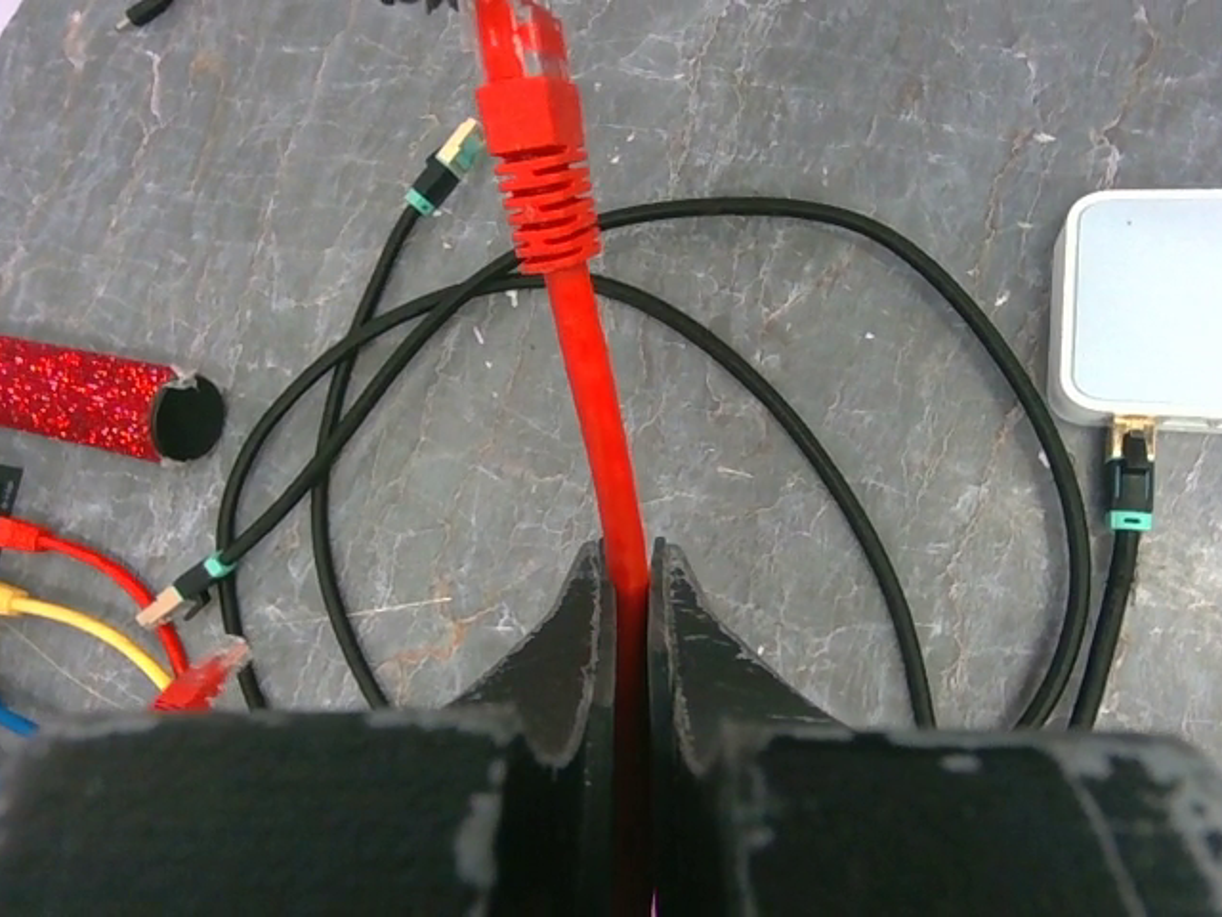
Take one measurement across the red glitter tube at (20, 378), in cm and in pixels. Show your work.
Physical size ≈ 3.7 cm
Opposite edges: (11, 427), (28, 341)
Apparent size = √((28 - 11)² + (427 - 341)²) = 88 px
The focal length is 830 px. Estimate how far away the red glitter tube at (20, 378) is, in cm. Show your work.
Depth = focal length · physical size / apparent size = 830 · 3.7 / 88 = 34.9 cm
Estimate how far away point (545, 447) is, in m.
0.311
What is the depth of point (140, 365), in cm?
33.1
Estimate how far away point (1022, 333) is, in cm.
27.3
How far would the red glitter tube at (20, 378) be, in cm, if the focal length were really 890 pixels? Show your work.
Depth = focal length · physical size / apparent size = 890 · 3.7 / 88 = 37.4 cm
